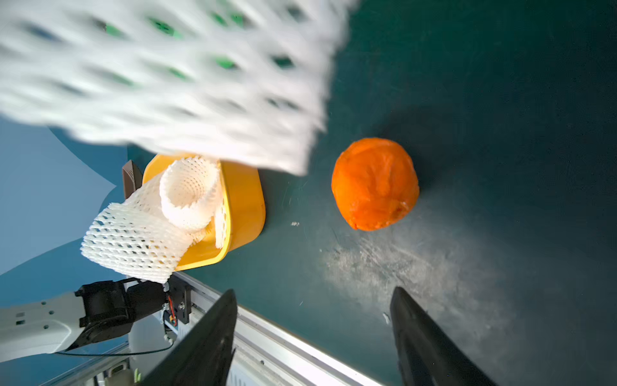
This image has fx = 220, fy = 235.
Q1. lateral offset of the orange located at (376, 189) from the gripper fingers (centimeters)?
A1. right: 4.4 centimeters

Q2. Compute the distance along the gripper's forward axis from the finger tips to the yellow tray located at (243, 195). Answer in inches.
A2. 6.2 inches

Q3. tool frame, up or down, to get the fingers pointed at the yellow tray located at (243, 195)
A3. down

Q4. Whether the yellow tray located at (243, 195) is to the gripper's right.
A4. no

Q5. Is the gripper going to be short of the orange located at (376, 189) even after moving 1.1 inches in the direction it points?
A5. yes

